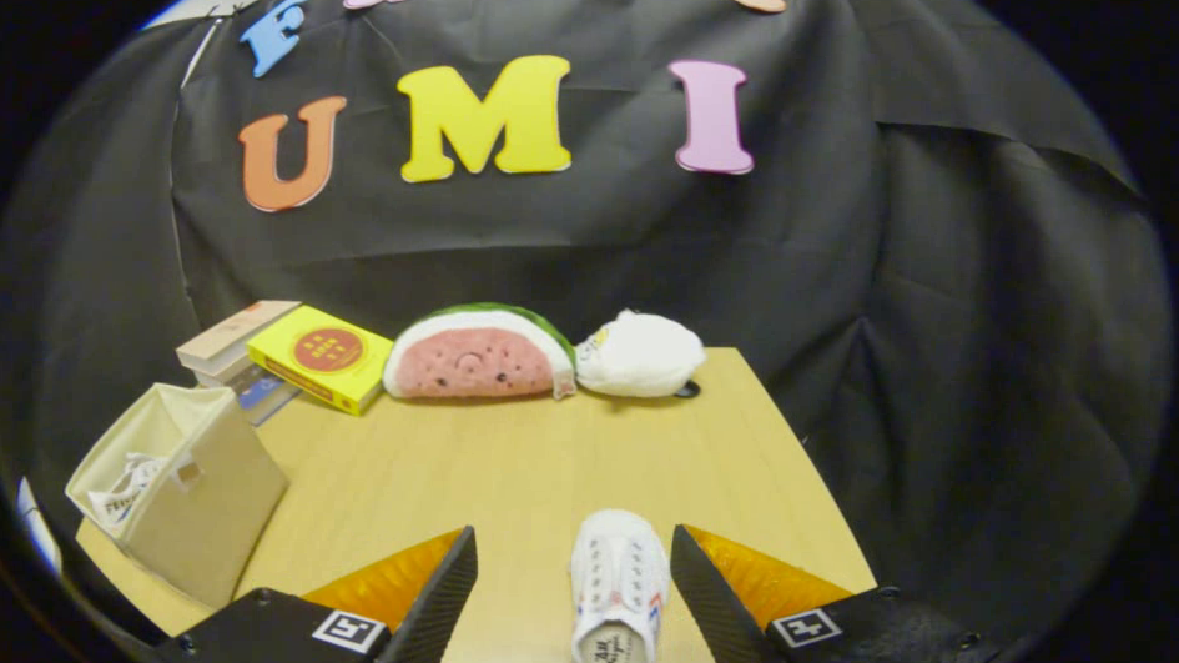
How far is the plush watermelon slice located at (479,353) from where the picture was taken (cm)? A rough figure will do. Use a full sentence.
Looking through the camera, the plush watermelon slice located at (479,353) is about 57 cm away.
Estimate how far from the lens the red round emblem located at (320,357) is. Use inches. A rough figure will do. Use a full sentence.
From the viewpoint of this photo, the red round emblem located at (320,357) is 23 in away.
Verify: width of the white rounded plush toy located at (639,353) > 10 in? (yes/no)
no
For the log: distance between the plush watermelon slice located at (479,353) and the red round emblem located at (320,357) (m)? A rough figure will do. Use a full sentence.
A straight line from the plush watermelon slice located at (479,353) to the red round emblem located at (320,357) would be 0.30 m long.
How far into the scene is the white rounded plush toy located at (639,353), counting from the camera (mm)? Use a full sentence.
The white rounded plush toy located at (639,353) sits 554 mm from the camera.
